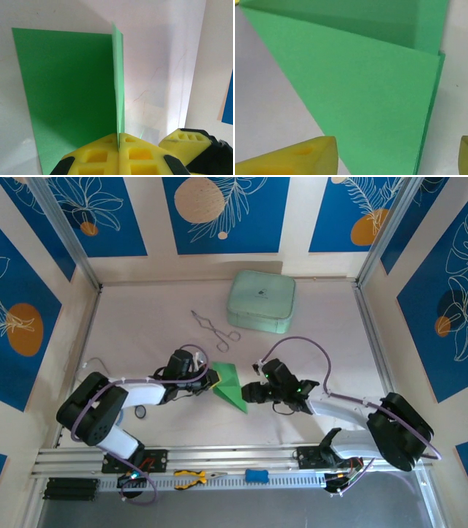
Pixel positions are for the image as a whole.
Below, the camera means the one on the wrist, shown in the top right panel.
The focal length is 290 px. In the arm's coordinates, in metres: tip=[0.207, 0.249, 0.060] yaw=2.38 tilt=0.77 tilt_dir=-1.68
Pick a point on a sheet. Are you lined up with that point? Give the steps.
Sheet: pixel (367, 71)
Where the gripper would land, going straight down: (451, 130)
Offset right in the picture ≈ -0.035 m
Offset up in the picture ≈ 0.028 m
Picture right, in the arm's axes = (cos(yaw), sin(yaw)) = (cos(2.38), sin(2.38)) = (-0.724, 0.690)
Picture up, in the arm's axes = (-sin(yaw), cos(yaw)) = (-0.690, -0.724)
Move = offset right × picture right + offset up × picture up = -0.035 × (-0.724, 0.690) + 0.028 × (-0.690, -0.724) = (0.006, -0.044) m
New position = tip + move = (0.207, 0.249) + (0.006, -0.044) = (0.213, 0.205) m
Length of the move = √(0.006² + (-0.044)²) = 0.044 m
Lined up (within 0.02 m)? 0.044 ≥ 0.02, so no
